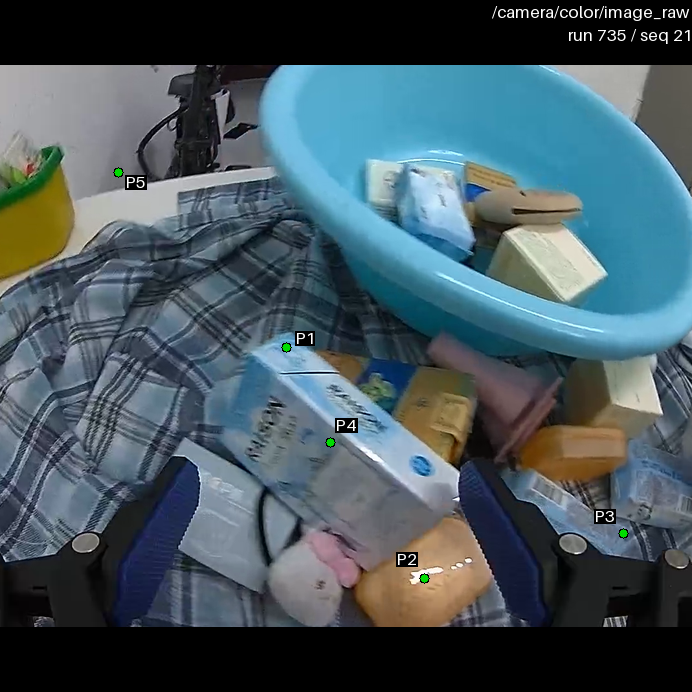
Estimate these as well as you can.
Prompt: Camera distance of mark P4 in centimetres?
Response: 12.9

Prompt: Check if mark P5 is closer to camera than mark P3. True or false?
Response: False

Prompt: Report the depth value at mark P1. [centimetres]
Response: 14.4

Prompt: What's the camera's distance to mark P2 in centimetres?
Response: 14.6

